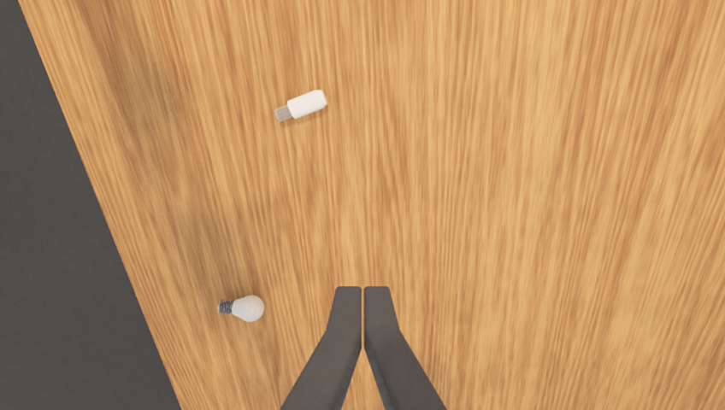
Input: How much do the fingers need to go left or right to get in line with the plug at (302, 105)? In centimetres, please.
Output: 5.4 cm to the left
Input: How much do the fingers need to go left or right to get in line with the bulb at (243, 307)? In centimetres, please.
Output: 13.6 cm to the left
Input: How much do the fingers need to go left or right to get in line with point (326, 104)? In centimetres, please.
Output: 3.3 cm to the left
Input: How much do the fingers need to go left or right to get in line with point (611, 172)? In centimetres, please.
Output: 24.9 cm to the right
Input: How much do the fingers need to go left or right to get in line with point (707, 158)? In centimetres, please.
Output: 33.7 cm to the right
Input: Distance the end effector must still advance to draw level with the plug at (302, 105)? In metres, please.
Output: 0.246 m
